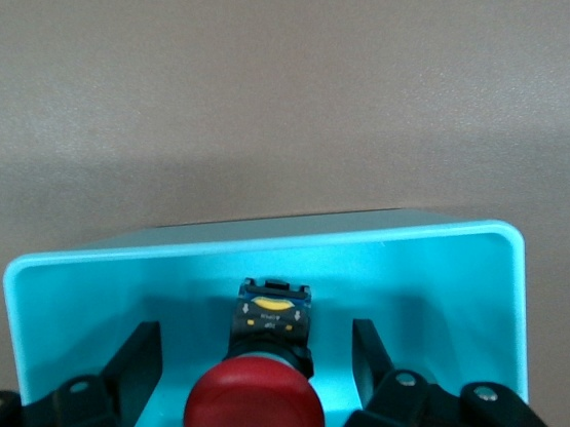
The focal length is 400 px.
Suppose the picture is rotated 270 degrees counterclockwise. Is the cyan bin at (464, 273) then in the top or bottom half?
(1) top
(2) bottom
2

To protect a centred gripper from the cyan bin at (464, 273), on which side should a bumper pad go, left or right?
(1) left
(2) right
2

